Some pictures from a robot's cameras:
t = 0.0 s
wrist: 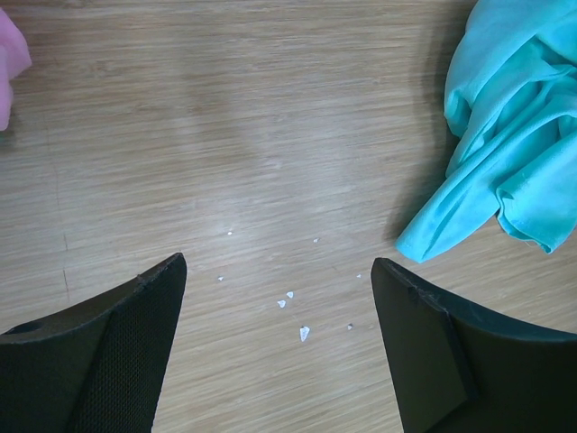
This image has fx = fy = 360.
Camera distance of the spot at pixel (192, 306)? From the viewpoint of this photo, the spot at pixel (192, 306) is 0.274 meters away.
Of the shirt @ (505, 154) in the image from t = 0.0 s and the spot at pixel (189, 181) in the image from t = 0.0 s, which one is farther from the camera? Looking at the spot at pixel (189, 181) in the image from t = 0.0 s and the shirt @ (505, 154) in the image from t = 0.0 s, the one further back is the shirt @ (505, 154) in the image from t = 0.0 s.
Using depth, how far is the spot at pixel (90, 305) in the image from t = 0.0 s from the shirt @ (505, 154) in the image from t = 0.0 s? The 3D distance between the spot at pixel (90, 305) in the image from t = 0.0 s and the shirt @ (505, 154) in the image from t = 0.0 s comes to 0.305 meters.
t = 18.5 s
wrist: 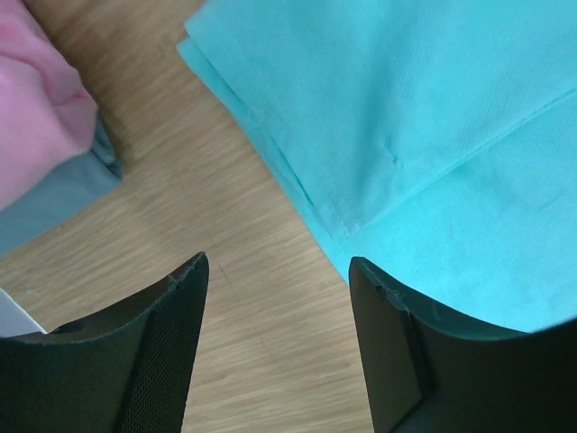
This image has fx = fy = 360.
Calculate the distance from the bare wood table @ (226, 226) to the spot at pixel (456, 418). Straight-line distance, the bare wood table @ (226, 226) to the spot at pixel (456, 418): 0.171 meters.
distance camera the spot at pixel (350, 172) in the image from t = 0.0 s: Measured from the camera, the spot at pixel (350, 172) in the image from t = 0.0 s is 0.282 meters away.
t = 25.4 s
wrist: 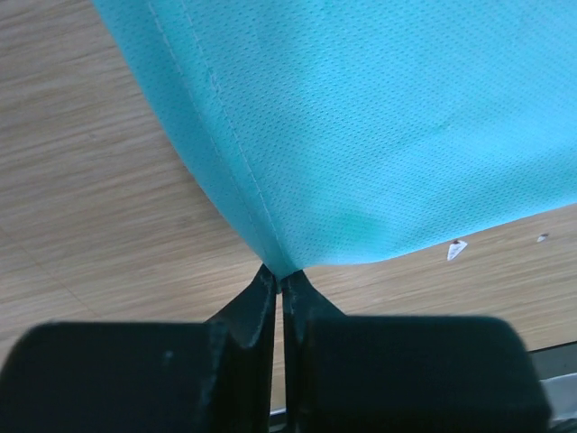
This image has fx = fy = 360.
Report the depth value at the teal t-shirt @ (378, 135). The teal t-shirt @ (378, 135) has a depth from the camera of 0.109 meters.
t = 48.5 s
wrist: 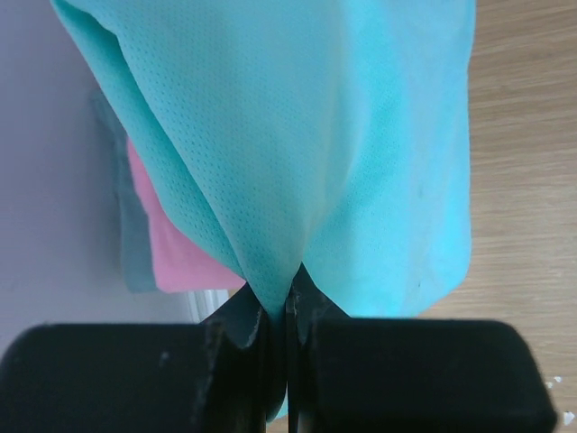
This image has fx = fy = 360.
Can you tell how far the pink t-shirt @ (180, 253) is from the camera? In this image, the depth of the pink t-shirt @ (180, 253) is roughly 0.275 meters.
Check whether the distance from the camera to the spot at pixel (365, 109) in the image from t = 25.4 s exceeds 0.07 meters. yes
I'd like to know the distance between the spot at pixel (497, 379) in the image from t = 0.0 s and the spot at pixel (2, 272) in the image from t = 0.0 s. A string stretched from the spot at pixel (497, 379) in the image from t = 0.0 s to the spot at pixel (2, 272) in the image from t = 0.0 s would measure 0.270 meters.
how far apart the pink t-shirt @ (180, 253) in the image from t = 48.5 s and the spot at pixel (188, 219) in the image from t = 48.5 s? distance from the pink t-shirt @ (180, 253) in the image from t = 48.5 s to the spot at pixel (188, 219) in the image from t = 48.5 s is roughly 0.174 meters
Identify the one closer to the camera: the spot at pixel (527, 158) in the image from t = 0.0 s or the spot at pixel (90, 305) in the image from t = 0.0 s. Between the spot at pixel (527, 158) in the image from t = 0.0 s and the spot at pixel (90, 305) in the image from t = 0.0 s, the one more in the foreground is the spot at pixel (90, 305) in the image from t = 0.0 s.
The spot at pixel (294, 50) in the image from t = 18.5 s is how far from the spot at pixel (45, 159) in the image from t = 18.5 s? The spot at pixel (45, 159) in the image from t = 18.5 s and the spot at pixel (294, 50) in the image from t = 18.5 s are 0.119 meters apart.
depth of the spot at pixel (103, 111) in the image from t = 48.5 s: The distance between the camera and the spot at pixel (103, 111) in the image from t = 48.5 s comes out to 0.335 meters.
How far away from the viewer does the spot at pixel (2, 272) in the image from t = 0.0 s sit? The camera sees the spot at pixel (2, 272) in the image from t = 0.0 s at a depth of 0.222 meters.
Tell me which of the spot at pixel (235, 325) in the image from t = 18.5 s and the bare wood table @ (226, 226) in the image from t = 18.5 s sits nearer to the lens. Of the spot at pixel (235, 325) in the image from t = 18.5 s and the bare wood table @ (226, 226) in the image from t = 18.5 s, the lower depth value goes to the bare wood table @ (226, 226) in the image from t = 18.5 s.
